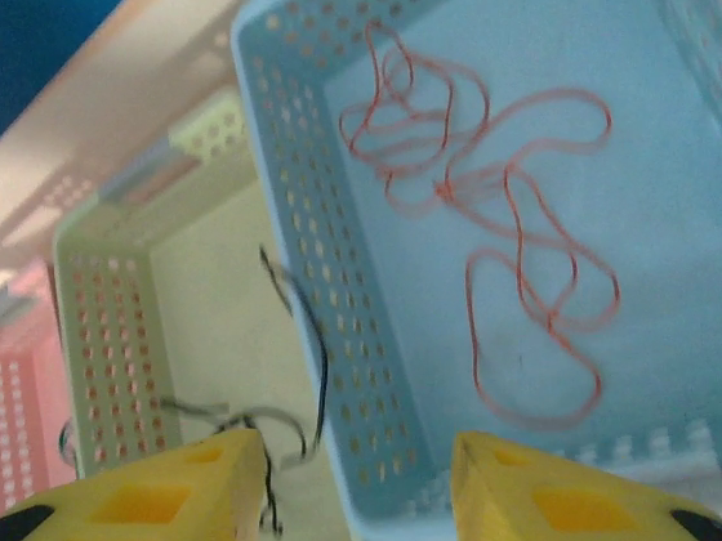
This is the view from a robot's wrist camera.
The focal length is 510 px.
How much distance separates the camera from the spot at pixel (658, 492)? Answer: 0.069 m
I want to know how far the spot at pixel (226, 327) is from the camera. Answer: 0.387 m
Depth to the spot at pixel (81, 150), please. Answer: 0.392 m
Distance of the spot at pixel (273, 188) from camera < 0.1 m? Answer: no
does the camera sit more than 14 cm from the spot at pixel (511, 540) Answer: no
